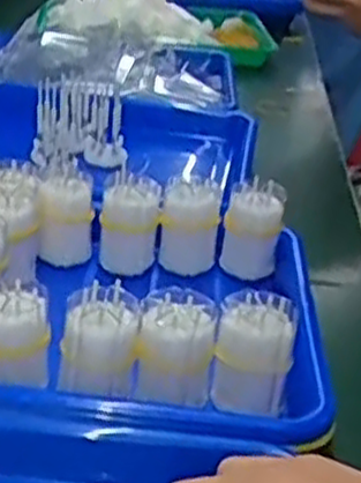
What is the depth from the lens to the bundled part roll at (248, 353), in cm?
46.8
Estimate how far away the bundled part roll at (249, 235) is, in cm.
62.5
